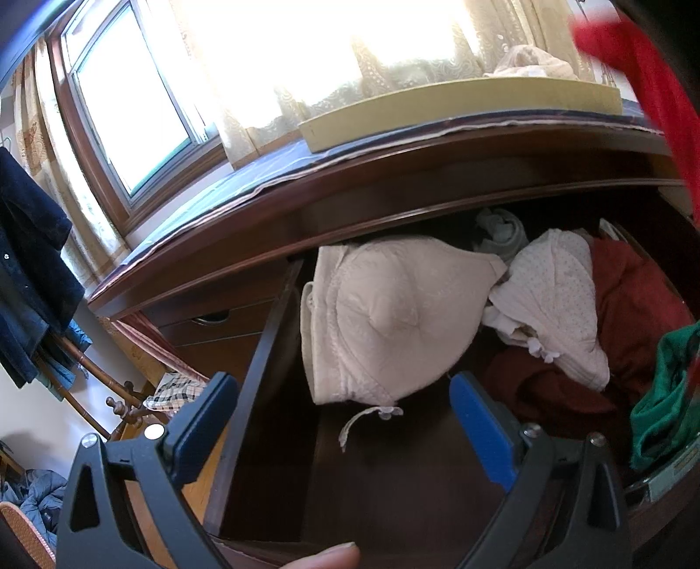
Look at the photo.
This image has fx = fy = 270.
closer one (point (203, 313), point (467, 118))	point (467, 118)
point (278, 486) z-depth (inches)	5
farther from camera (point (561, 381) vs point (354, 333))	point (354, 333)
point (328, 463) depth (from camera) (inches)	6
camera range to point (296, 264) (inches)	9
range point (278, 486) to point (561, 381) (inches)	7
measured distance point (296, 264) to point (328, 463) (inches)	6
